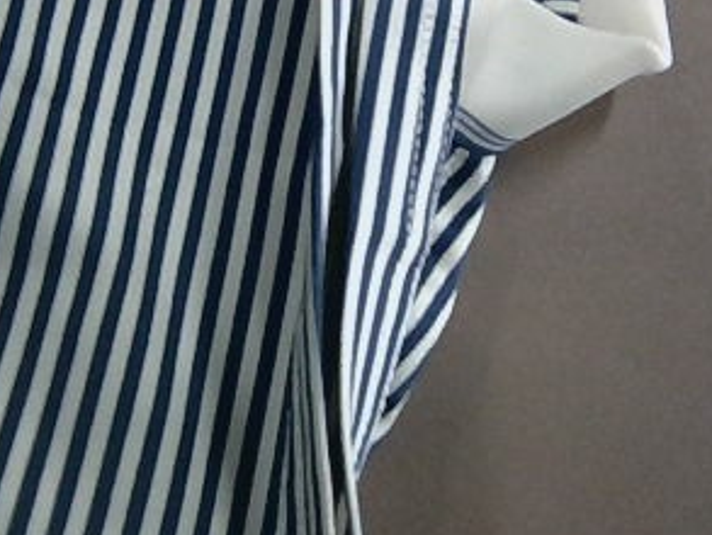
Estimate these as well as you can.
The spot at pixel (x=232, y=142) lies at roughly 22.3 centimetres from the camera.
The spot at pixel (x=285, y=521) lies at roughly 21.2 centimetres from the camera.
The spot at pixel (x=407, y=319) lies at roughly 22.0 centimetres from the camera.
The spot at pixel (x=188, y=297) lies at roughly 21.8 centimetres from the camera.
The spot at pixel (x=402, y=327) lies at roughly 21.7 centimetres from the camera.
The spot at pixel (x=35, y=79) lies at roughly 21.5 centimetres from the camera.
